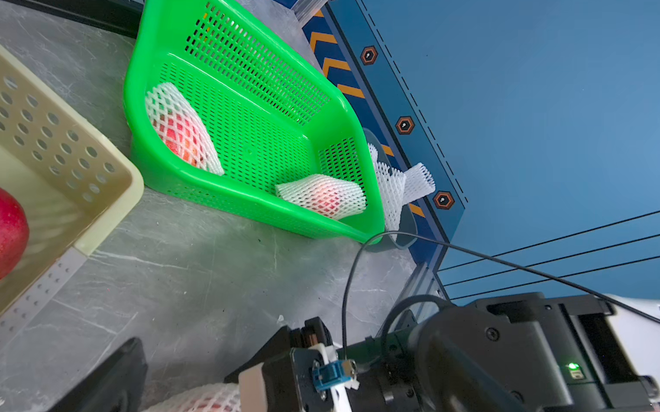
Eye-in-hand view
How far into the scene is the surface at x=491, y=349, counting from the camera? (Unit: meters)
~0.176m.

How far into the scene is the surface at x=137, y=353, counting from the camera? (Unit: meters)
~0.082m.

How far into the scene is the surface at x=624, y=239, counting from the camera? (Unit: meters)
~0.638m.

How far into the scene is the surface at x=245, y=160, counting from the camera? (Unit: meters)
~0.397m.

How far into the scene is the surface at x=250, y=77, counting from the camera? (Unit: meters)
~0.423m.

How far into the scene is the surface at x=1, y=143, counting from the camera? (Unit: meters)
~0.184m.

